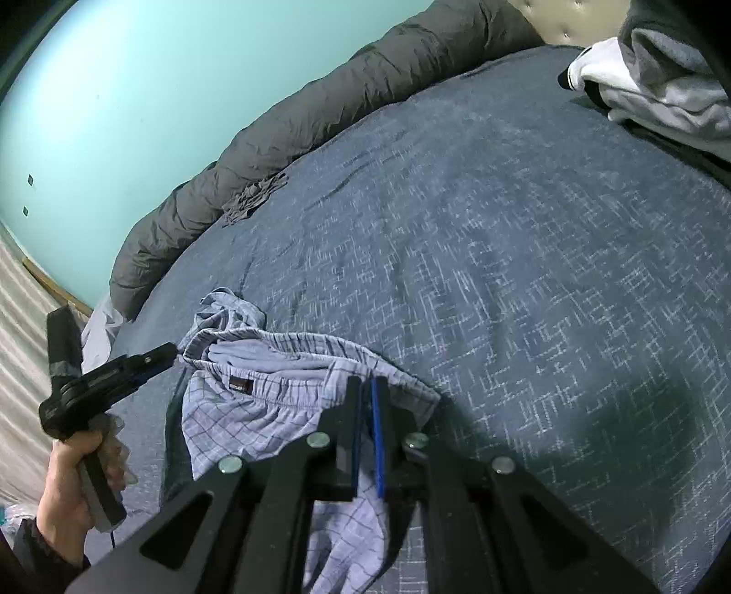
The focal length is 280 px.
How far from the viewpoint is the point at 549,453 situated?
9.6cm

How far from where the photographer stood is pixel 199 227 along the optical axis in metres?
0.748

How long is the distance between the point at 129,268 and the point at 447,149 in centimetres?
107.2

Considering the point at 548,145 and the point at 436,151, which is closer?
the point at 548,145

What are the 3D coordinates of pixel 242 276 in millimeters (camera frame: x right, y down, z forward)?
(-182, -56, 388)

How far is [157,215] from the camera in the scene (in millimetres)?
777

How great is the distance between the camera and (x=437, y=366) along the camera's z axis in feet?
0.518

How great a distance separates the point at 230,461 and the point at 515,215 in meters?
0.225

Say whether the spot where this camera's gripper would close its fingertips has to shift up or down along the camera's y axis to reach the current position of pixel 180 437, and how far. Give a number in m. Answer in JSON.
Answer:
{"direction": "down", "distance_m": 0.107}

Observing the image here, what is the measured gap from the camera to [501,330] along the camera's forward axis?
14.6cm

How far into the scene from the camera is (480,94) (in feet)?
1.171

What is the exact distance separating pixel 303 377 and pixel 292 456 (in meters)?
0.112

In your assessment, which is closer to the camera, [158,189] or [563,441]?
[563,441]

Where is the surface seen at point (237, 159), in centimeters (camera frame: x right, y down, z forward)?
(-37.4, -45.3, 67.1)

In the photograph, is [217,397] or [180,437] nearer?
[217,397]

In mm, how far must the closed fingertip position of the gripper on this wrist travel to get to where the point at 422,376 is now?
44

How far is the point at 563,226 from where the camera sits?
0.153m

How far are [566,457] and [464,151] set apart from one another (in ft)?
1.028

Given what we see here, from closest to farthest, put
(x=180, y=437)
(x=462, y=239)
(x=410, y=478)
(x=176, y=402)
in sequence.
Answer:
(x=410, y=478) → (x=462, y=239) → (x=180, y=437) → (x=176, y=402)

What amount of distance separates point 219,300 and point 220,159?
2.218ft

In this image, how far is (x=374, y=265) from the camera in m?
0.240

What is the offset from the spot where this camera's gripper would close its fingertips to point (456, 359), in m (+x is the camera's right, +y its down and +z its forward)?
(0.051, -0.011, 0.024)

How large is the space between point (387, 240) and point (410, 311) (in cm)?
9.0

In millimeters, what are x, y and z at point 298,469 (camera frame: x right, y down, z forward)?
(-17, 40, 64)

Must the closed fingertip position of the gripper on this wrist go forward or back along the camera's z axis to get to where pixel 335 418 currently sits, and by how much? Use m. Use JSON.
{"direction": "back", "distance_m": 0.039}

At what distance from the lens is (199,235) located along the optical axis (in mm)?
766

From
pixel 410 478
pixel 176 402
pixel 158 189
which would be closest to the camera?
pixel 410 478
